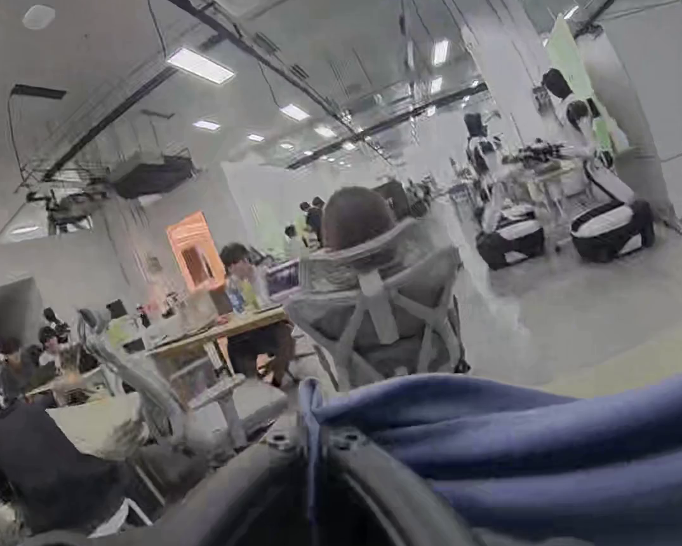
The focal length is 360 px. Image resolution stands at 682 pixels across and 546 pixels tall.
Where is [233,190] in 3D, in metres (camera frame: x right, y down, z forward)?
(-2.040, -1.579, 6.568)

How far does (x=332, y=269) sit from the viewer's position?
940 mm

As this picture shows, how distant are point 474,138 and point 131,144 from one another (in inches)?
257.26

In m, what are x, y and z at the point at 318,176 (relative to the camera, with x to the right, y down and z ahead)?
(-0.497, -2.204, 8.046)

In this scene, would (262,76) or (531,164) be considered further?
(262,76)

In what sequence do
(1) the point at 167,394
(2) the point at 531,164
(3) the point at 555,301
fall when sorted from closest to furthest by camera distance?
(1) the point at 167,394
(3) the point at 555,301
(2) the point at 531,164

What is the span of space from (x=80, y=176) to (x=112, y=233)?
54.47 inches

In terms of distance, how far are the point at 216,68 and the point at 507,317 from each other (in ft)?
13.351

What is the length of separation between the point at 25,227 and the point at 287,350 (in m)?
6.291

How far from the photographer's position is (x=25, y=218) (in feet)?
16.594

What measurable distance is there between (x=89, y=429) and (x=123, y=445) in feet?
0.956

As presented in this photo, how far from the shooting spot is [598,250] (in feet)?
7.723

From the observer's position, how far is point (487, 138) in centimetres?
324.5

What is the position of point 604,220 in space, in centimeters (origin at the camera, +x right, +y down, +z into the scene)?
(206.0, -39.1, 233.9)

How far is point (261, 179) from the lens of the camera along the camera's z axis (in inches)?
287.46

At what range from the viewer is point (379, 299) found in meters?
0.915

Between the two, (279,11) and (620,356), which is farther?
(279,11)

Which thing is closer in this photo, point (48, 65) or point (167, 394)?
point (167, 394)

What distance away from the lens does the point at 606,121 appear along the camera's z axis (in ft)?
8.541

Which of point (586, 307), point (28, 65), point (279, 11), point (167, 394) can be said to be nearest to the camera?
point (167, 394)

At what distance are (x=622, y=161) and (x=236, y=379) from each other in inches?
145.60

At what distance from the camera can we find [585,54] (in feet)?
8.209

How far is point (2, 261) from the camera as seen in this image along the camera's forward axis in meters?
4.500
